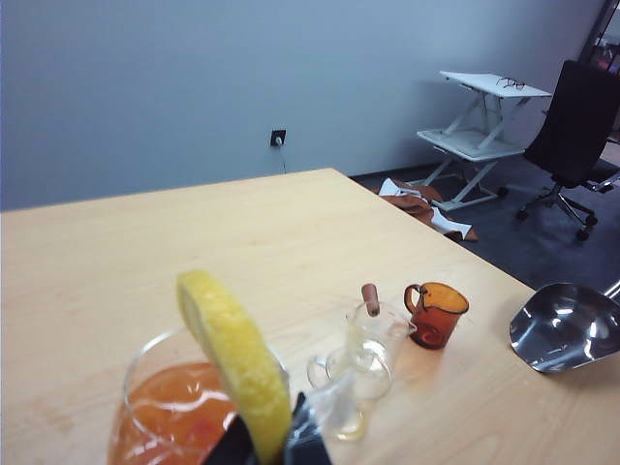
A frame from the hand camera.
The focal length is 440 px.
Q1. Determine whether point x=594, y=258 or point x=227, y=315 is closer to the camera.
1) point x=594, y=258 2) point x=227, y=315
A1. 2)

Q2. Please tell me the depth of the slice at x=237, y=363 as seen from the camera.
1) 2 centimetres 2) 4 centimetres 3) 8 centimetres
A2. 3)

Q3. Guess how far point x=460, y=236 is from the lens.
1) 884 centimetres 2) 490 centimetres 3) 271 centimetres
A3. 3)

Q4. From the camera, how far is point x=113, y=223?
1) 341 centimetres 2) 192 centimetres 3) 61 centimetres 4) 108 centimetres
A4. 3)

Q5. Is it point x=412, y=135 or point x=357, y=324 that's closer to the camera?
1) point x=357, y=324 2) point x=412, y=135
A5. 1)

Q6. What depth would a depth sensor at the camera report for point x=10, y=396?
1) 57 centimetres 2) 140 centimetres 3) 89 centimetres 4) 36 centimetres
A6. 4)

